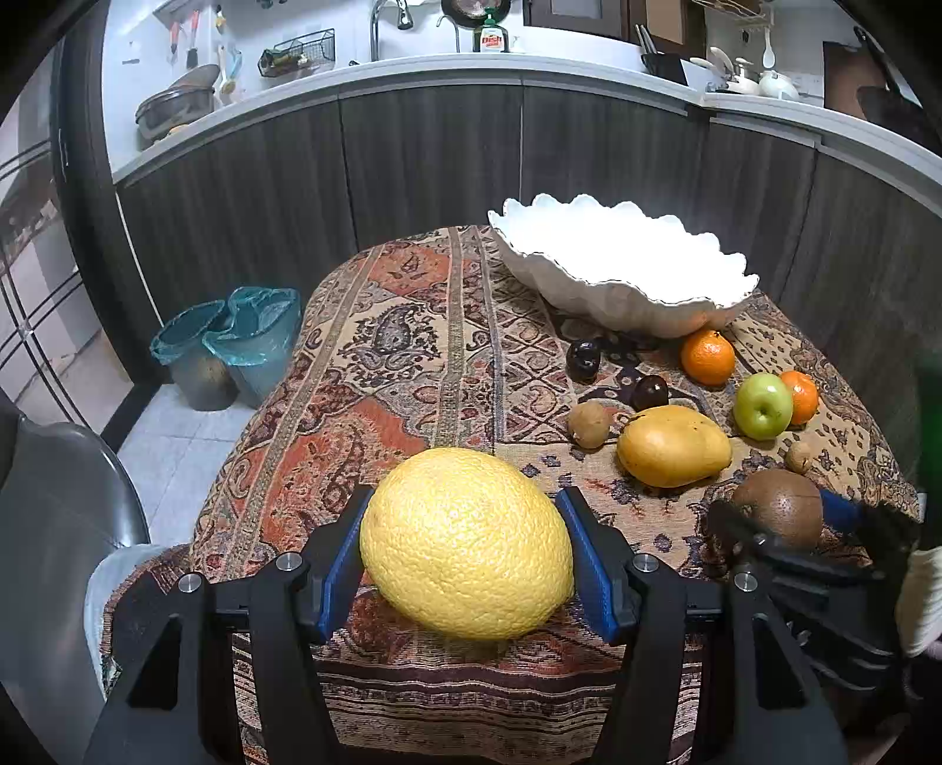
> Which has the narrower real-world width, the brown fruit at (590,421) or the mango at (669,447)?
brown fruit
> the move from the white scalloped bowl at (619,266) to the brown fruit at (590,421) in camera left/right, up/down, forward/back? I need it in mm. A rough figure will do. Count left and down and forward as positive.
+113, +170, -190
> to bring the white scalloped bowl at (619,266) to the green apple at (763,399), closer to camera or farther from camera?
closer
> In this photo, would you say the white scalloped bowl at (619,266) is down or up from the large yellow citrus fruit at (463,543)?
up
